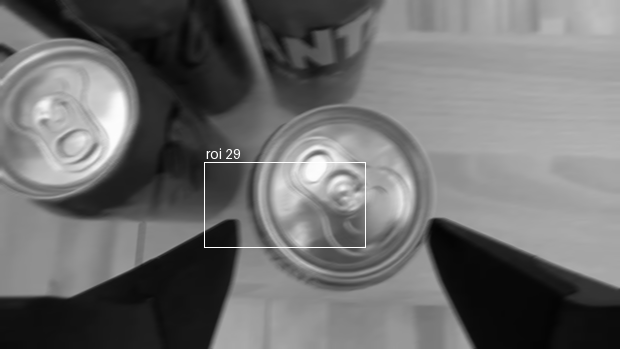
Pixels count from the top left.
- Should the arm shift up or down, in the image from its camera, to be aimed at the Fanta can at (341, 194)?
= up
